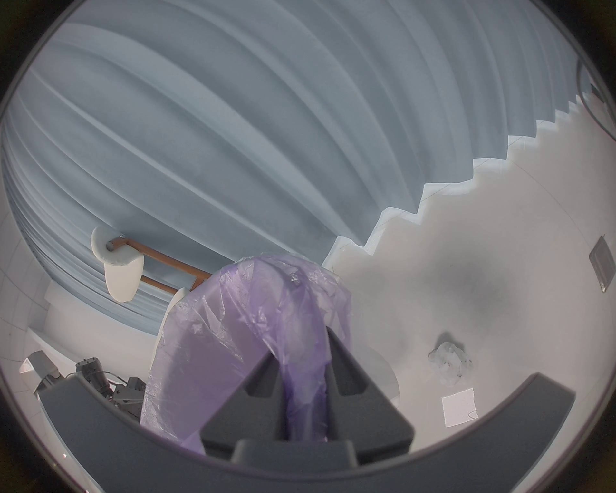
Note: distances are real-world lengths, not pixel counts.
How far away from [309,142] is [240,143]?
169 mm

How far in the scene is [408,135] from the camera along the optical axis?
1.084ft

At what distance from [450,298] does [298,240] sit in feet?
1.55

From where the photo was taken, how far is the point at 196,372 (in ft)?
0.43

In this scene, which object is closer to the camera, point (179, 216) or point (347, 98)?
point (347, 98)

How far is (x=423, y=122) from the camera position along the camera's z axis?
29.7 centimetres

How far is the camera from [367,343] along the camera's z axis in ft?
1.39

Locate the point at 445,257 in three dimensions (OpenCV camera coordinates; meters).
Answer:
(0.369, 0.031, 0.369)

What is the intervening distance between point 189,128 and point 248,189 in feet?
0.72

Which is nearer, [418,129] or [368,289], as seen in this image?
[418,129]

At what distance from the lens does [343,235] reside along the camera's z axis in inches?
23.55

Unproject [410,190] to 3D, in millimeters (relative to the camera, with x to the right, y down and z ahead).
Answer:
(295, -159, 419)

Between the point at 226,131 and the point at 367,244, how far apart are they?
21.52 inches

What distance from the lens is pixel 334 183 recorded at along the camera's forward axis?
40.1 cm

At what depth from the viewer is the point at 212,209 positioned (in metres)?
0.49

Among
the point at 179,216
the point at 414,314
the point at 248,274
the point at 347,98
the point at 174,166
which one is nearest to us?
the point at 248,274

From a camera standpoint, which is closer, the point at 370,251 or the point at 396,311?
the point at 396,311

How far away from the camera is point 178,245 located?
0.55 metres

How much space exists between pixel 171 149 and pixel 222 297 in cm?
39.9

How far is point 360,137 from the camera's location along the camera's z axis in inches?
13.48

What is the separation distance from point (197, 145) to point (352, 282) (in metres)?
0.61

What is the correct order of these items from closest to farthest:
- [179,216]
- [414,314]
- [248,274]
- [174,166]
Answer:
[248,274]
[174,166]
[414,314]
[179,216]

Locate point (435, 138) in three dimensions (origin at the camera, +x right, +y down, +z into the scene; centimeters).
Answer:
(33.0, -27.9, 32.0)
